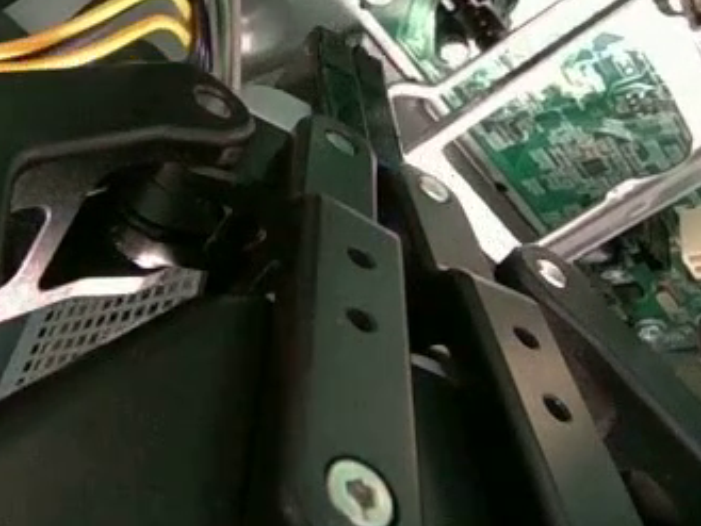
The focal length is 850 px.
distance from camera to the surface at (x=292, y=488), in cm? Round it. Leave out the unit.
6
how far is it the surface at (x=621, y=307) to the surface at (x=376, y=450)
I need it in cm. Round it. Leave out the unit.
17
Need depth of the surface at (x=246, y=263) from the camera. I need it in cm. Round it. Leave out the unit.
11
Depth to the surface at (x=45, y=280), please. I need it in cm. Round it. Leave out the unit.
10
